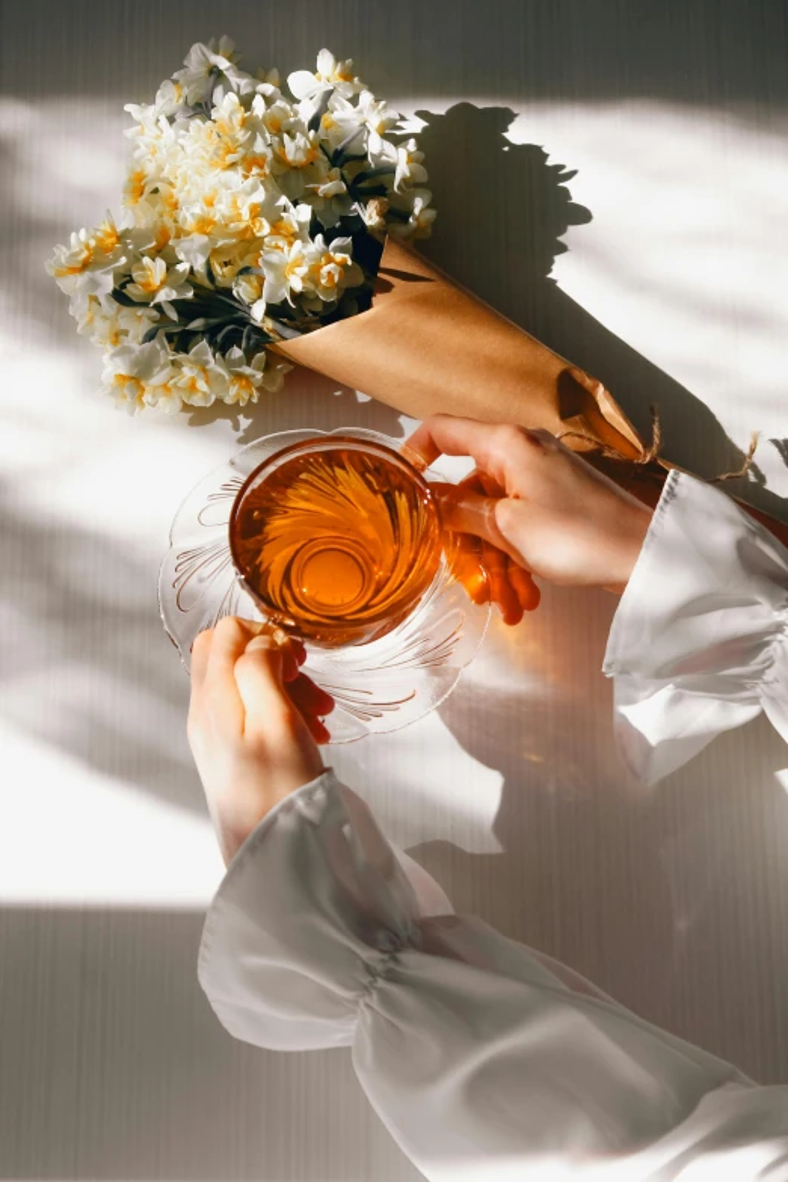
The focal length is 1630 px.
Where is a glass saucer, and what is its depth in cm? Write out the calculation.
Position in the image: (340, 672)
Opposite edges: (174, 521), (452, 687)
Size in pixels = sqrt((452 - 174)^2 + (687 - 521)^2) = 324 px
True size: about 13.9 cm
Depth = focal length * true size / size in pixels = 1630 * 13.9 / 324 = 69.9 cm
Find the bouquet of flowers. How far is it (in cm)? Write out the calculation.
Position in the image: (240, 228)
Opposite edges: (104, 382), (367, 89)
Size in pixels = sqrt((367 - 104)^2 + (382 - 89)^2) = 394 px
True size: about 17.0 cm
Depth = focal length * true size / size in pixels = 1630 * 17.0 / 394 = 70.3 cm
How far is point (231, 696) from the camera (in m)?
0.63
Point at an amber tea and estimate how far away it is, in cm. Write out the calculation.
Position in the image: (337, 539)
Opposite edges: (239, 494), (430, 583)
Size in pixels = sqrt((430 - 239)^2 + (583 - 494)^2) = 211 px
True size: about 8.7 cm
Depth = focal length * true size / size in pixels = 1630 * 8.7 / 211 = 67.2 cm
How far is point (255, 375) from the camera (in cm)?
71.7
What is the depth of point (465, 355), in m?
0.70
